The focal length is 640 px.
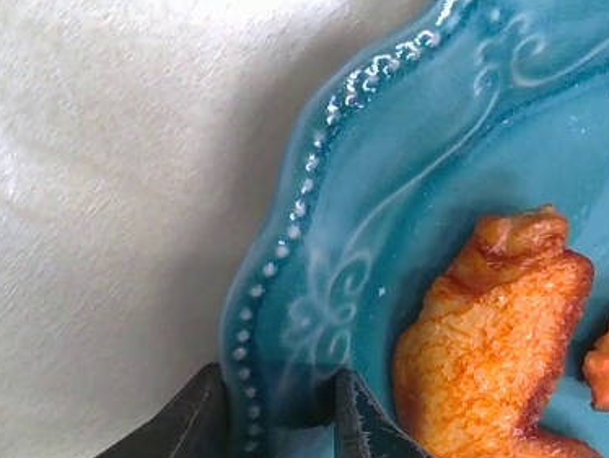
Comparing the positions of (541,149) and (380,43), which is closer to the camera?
(380,43)

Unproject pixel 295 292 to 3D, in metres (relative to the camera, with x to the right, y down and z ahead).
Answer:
(-0.002, 0.012, 0.123)

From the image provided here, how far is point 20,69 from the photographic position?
11.7 cm

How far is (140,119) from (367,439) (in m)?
0.074

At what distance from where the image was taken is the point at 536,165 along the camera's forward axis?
5.70 inches

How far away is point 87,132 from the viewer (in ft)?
0.405

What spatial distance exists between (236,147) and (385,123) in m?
0.032

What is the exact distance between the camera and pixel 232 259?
140 mm

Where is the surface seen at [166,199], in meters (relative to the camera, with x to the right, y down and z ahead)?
(-0.028, -0.006, 0.132)

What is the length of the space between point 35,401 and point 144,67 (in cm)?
7.5

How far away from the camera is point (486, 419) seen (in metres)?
0.138

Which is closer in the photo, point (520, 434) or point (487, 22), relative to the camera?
point (487, 22)

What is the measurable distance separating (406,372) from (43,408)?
81 millimetres

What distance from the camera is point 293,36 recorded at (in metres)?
0.129

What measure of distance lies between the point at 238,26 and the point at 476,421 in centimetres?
9.7

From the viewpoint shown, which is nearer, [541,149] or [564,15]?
[564,15]

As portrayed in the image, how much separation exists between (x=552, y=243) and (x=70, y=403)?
0.110 metres

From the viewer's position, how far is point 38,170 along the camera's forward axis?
12.3 centimetres

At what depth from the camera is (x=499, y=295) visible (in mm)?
130

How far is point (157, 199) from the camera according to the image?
131 mm

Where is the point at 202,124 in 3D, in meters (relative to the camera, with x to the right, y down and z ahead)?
(-0.020, -0.021, 0.130)
